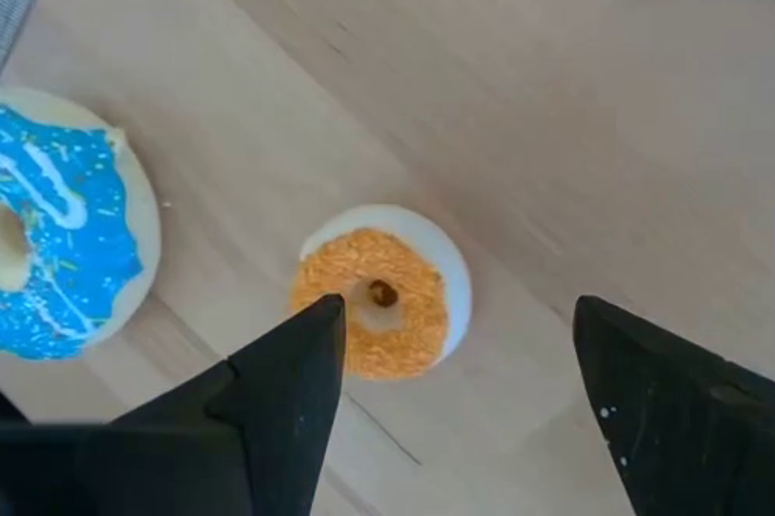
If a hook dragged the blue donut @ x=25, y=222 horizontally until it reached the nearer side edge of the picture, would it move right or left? left
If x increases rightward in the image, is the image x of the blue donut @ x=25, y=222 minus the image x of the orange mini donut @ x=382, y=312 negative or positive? negative
